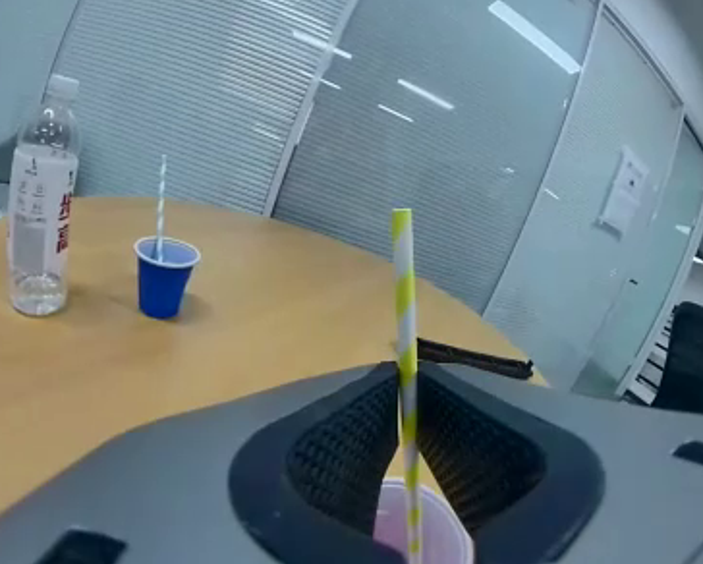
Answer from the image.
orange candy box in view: No
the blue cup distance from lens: 30.9 centimeters
